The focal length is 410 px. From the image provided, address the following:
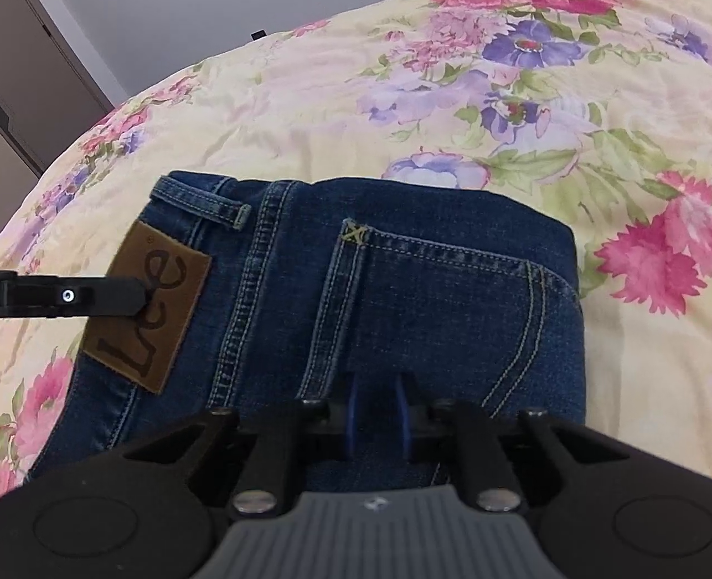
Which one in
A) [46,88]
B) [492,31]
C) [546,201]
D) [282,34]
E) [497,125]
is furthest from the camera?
[46,88]

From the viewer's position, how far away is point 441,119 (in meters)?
0.32

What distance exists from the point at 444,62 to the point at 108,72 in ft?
9.86

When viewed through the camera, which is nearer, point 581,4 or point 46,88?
point 581,4

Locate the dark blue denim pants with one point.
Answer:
(411, 292)

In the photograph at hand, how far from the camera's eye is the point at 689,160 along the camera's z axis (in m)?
0.20

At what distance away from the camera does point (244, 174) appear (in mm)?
400

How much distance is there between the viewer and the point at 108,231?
0.47 m

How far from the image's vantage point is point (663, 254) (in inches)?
7.41

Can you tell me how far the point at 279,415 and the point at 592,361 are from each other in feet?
0.53

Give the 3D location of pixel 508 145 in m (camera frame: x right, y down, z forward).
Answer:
(0.109, -0.104, 0.273)

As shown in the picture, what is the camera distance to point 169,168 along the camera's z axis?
0.50m

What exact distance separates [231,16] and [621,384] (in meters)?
2.31

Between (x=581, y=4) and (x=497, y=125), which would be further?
(x=581, y=4)

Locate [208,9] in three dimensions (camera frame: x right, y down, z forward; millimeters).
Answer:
(-812, -1483, 1743)

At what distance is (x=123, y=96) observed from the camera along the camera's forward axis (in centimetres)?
245.9

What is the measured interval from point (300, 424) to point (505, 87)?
1.106 feet

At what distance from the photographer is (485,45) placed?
37.2 cm
